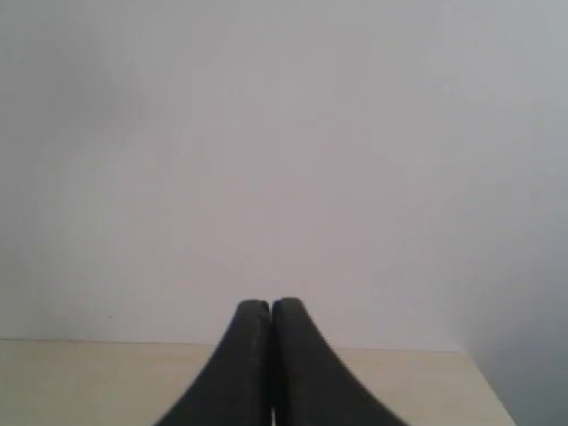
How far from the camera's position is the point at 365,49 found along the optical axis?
643 millimetres

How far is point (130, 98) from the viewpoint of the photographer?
2.124 ft

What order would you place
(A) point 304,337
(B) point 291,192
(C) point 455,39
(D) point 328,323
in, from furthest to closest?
(D) point 328,323, (B) point 291,192, (C) point 455,39, (A) point 304,337

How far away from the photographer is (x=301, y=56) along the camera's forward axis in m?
0.641

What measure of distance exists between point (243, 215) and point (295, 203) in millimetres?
70

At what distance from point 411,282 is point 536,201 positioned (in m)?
0.196

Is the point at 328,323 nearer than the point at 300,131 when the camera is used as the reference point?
No

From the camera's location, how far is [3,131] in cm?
65.7

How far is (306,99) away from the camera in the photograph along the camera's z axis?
0.663m

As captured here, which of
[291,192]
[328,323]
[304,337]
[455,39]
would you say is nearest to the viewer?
[304,337]

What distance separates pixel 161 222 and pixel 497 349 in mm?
534

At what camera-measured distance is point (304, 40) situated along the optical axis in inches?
24.92

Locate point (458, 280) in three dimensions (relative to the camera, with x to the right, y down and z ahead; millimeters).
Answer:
(244, 94, 792)

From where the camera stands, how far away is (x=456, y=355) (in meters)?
0.860

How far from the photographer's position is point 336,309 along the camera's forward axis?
80.2 centimetres

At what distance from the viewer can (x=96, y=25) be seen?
0.609 meters

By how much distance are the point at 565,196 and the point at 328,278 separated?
327mm

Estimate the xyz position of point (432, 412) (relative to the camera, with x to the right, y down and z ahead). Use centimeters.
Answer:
(19.2, 25.8, 74.3)

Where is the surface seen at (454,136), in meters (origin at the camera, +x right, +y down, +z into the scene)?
(0.213, -0.096, 0.697)

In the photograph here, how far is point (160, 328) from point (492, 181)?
49.9 cm

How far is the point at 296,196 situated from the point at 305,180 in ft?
0.086

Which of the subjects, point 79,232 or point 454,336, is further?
point 454,336
